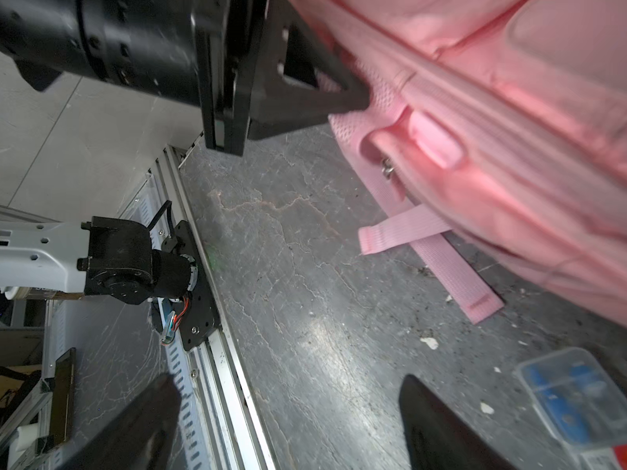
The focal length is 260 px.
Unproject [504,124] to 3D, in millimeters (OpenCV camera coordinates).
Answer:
(89, -49, 133)

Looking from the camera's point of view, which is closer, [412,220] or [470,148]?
[470,148]

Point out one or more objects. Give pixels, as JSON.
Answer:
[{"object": "clear plastic box", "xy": [562, 391]}]

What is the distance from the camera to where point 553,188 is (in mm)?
128

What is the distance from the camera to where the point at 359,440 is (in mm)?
239

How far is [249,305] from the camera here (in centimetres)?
33.7

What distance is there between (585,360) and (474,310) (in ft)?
0.20

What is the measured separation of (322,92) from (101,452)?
16.7 cm

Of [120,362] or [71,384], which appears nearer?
[120,362]

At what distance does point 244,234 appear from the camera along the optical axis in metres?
0.38

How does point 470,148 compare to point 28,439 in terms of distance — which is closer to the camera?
point 470,148

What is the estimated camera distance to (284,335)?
302 mm

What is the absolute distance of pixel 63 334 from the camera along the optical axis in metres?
0.58

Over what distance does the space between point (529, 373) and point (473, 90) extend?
176 millimetres

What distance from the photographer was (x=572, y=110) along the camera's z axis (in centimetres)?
12.7

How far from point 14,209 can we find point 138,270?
445mm

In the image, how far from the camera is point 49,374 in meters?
0.56

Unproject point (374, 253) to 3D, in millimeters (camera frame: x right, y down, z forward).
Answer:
(60, 18, 277)
